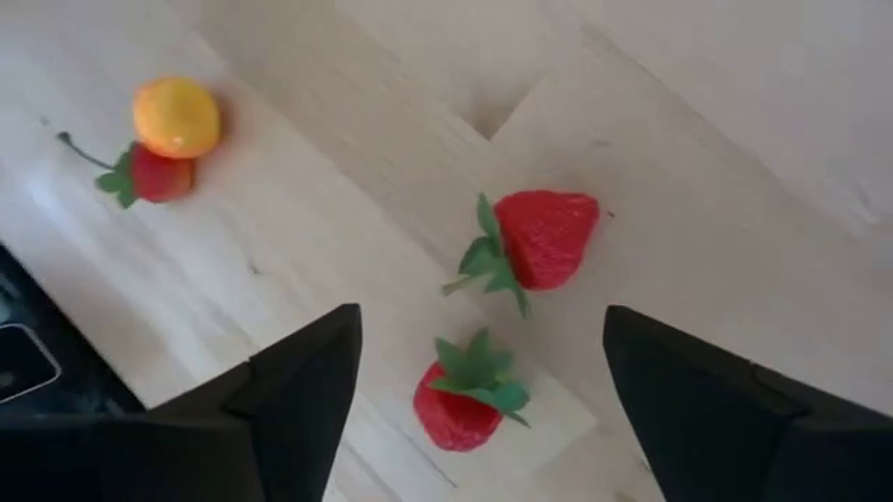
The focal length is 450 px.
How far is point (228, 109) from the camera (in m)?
0.191
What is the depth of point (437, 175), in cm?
16.5
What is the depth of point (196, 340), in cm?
22.5
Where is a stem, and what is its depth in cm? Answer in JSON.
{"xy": [63, 137], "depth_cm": 23.1}
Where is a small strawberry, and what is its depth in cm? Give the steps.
Position in the image: (466, 391)
Endpoints: (446, 341), (487, 440)
Span in pixels = √((487 - 446)² + (440 - 341)²) = 107 px
True span ≈ 3.6 cm
Depth = focal length × true span / span in pixels = 450 × 3.6 / 107 = 15.1 cm
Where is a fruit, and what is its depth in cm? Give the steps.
Position in the image: (175, 105)
Endpoints: (176, 77), (176, 158)
Span in pixels = 158 - 77 = 81 px
True span ≈ 3.1 cm
Depth = focal length × true span / span in pixels = 450 × 3.1 / 81 = 17.2 cm
